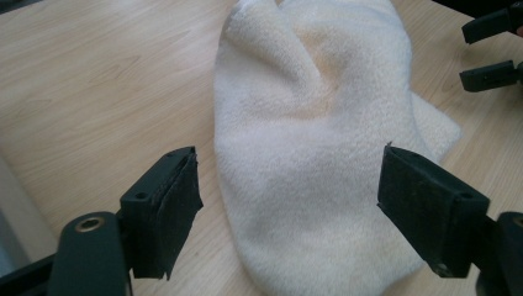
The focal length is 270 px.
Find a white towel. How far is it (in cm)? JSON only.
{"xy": [316, 101], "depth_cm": 18.5}
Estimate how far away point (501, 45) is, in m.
0.34
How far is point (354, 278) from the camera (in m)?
0.16
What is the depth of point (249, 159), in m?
0.18
